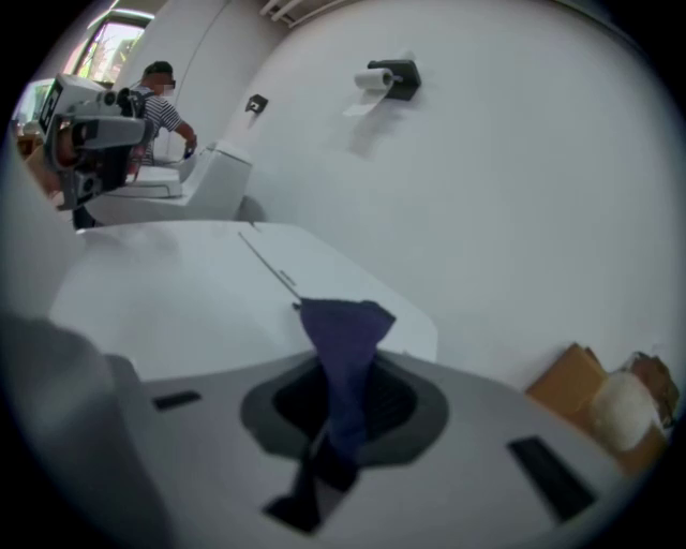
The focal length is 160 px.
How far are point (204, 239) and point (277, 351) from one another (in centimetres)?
18.3

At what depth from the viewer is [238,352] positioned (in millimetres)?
98

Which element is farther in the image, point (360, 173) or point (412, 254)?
point (360, 173)

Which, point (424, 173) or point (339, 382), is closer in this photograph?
point (339, 382)

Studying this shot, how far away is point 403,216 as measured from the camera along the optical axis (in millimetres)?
390

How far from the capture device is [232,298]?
0.132 meters

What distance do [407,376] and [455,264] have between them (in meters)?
0.352

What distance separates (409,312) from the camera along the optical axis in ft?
0.888

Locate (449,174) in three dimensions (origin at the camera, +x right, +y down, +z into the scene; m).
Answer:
(0.250, -0.238, 0.313)

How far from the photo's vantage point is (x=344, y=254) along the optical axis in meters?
0.505

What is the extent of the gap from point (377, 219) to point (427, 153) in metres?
0.220

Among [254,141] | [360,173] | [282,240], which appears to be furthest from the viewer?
[254,141]

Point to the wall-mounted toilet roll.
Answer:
[381,78]

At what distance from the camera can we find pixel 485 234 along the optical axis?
0.943 ft

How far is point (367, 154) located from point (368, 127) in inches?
4.34

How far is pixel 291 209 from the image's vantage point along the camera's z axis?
0.640 m

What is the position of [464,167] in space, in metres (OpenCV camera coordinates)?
(0.281, -0.249, 0.290)

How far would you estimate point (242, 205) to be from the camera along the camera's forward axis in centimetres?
93.2
